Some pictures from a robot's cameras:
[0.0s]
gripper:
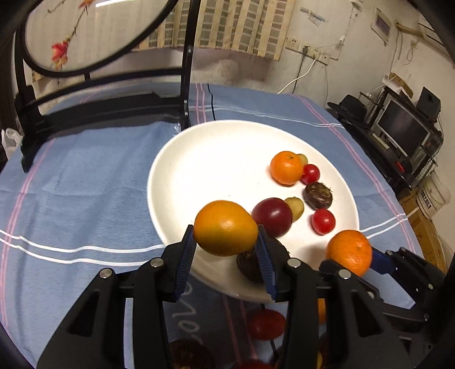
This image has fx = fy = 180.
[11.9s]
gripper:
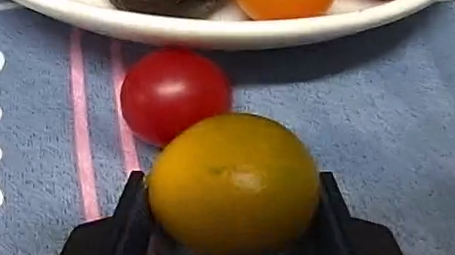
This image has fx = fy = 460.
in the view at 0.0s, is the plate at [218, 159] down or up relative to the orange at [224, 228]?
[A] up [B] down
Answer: [A] up
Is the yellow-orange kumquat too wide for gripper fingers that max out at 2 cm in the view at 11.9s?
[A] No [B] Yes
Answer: [B] Yes
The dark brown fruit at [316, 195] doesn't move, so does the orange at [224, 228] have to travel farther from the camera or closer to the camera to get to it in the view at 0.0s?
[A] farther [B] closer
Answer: [A] farther
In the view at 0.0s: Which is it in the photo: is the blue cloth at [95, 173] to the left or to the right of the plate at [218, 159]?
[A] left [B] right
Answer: [A] left
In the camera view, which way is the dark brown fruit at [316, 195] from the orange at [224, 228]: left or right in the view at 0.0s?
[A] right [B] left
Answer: [A] right
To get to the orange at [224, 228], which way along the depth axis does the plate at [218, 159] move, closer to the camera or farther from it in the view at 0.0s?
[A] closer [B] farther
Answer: [A] closer
